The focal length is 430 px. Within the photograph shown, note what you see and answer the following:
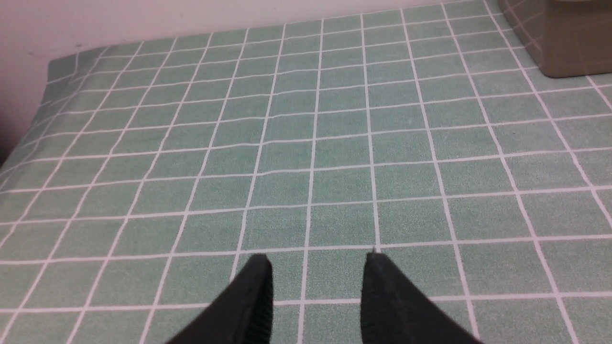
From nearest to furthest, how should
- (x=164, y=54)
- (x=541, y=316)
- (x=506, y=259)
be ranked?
(x=541, y=316)
(x=506, y=259)
(x=164, y=54)

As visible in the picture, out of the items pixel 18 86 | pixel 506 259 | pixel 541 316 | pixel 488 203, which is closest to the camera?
pixel 541 316

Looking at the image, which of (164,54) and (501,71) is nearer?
(501,71)

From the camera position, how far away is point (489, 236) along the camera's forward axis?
0.282m

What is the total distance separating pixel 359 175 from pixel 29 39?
52.1 centimetres

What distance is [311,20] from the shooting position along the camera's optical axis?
550 millimetres

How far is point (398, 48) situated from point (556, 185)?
0.235 m

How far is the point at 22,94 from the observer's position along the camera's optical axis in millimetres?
654

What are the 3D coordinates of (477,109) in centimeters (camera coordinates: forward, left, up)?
(37.5, -14.7, 5.9)

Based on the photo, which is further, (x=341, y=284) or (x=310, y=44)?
(x=310, y=44)

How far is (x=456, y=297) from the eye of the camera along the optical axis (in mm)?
255

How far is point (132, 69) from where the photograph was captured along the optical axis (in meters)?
0.520

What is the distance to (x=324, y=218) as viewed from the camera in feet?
1.026

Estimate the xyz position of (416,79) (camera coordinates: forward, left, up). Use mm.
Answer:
(423, -107, 97)

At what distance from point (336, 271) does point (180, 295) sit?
0.338ft

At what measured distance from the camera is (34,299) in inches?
11.64

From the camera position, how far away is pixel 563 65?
37.5 cm

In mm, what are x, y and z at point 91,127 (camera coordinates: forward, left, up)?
(442, 220, 51)

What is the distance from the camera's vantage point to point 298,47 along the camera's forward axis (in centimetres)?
50.5

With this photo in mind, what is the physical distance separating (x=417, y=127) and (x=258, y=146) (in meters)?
0.139

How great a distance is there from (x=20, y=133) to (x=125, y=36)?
0.931 feet

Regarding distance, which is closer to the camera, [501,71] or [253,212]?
[253,212]

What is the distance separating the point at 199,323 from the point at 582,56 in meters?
0.402
